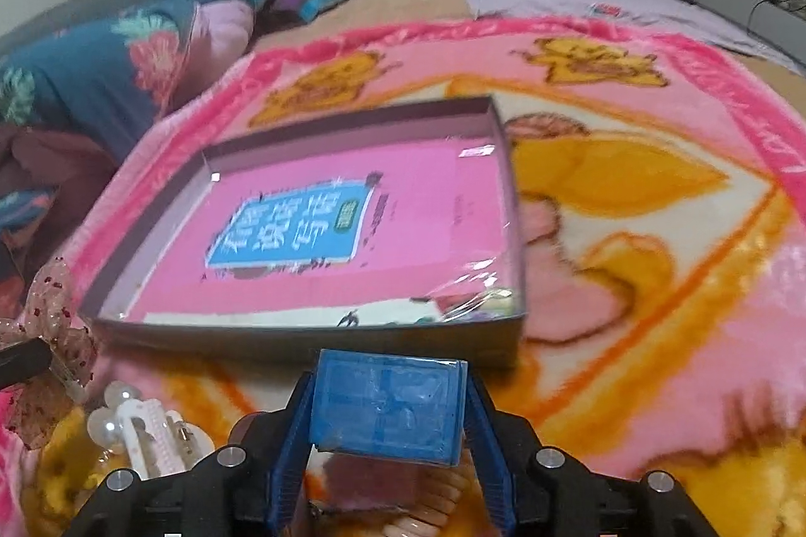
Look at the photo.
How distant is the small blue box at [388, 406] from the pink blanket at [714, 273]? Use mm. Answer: 212
